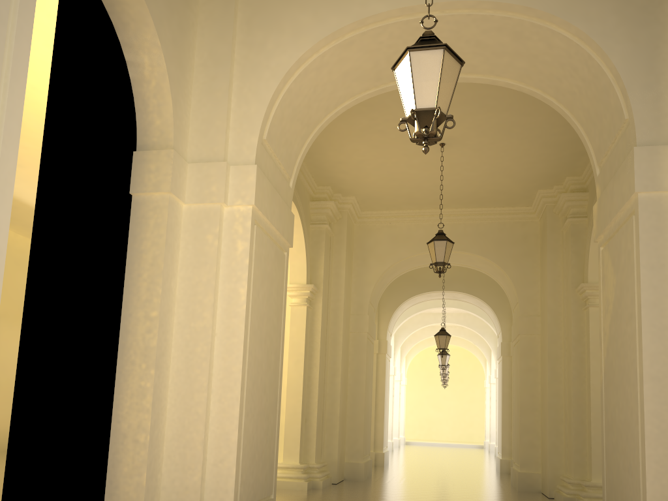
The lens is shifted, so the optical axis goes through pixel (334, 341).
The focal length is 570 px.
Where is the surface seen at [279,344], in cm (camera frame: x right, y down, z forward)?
(-65, 3, 679)

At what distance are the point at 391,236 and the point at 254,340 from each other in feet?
29.6

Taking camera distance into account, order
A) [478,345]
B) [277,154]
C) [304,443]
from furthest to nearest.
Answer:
[478,345] > [304,443] > [277,154]

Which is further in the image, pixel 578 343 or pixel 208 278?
pixel 578 343

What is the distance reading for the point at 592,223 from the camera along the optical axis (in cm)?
1097

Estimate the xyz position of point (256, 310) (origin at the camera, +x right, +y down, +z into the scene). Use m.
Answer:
(-0.81, -0.33, 5.97)

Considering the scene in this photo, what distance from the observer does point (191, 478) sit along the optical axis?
541 centimetres

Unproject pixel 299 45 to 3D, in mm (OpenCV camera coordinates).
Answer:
(-362, -3075, 5928)

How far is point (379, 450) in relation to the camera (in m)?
18.0

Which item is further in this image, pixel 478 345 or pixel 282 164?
pixel 478 345

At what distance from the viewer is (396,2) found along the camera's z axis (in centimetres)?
578

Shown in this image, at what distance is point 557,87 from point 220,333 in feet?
15.1

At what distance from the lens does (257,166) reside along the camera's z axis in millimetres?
5811

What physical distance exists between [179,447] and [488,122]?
7654 millimetres

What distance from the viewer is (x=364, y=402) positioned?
13825 millimetres

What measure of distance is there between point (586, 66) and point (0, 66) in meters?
5.32

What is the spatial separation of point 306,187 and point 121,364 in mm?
7937

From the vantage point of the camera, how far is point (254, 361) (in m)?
5.93

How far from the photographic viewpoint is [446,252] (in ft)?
33.5

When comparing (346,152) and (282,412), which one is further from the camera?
(282,412)

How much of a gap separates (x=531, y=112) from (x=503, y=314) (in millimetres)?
9169

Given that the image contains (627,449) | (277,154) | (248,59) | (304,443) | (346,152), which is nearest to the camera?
(627,449)

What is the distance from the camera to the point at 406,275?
1864cm
